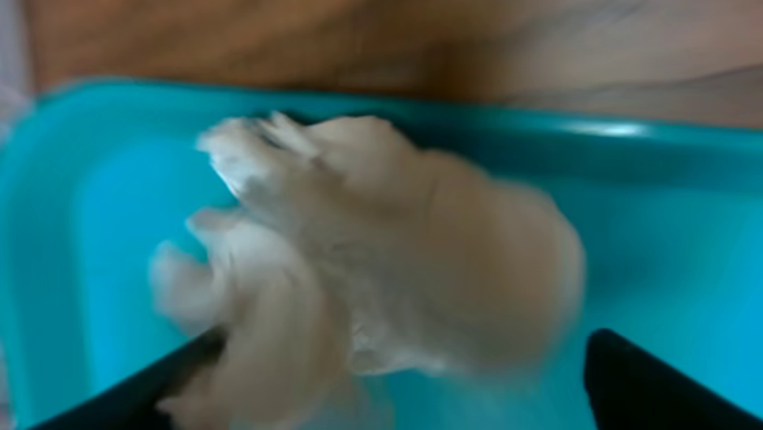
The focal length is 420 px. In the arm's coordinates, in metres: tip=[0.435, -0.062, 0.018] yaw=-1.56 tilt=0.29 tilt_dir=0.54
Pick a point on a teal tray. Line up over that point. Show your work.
Teal tray: at (695, 203)
Where the gripper would land: (416, 338)
Gap right in the image ≈ 0.064 m
Gap up in the image ≈ 0.030 m
Image right, in the arm's axes = (cos(yaw), sin(yaw)) = (cos(-1.56), sin(-1.56)) = (0.011, -1.000)
Image up, in the arm's axes = (-sin(yaw), cos(yaw)) = (1.000, 0.011)
Move = gap right · image right + gap up · image up = 0.064 · (0.011, -1.000) + 0.030 · (1.000, 0.011) = (0.031, -0.064) m
Target = tip + move = (0.435, -0.062) + (0.031, -0.064) = (0.466, -0.126) m
Length of the move = √(0.031² + (-0.064)²) = 0.071 m
Lined up already (within 0.02 m)? 0.071 ≥ 0.02, so no
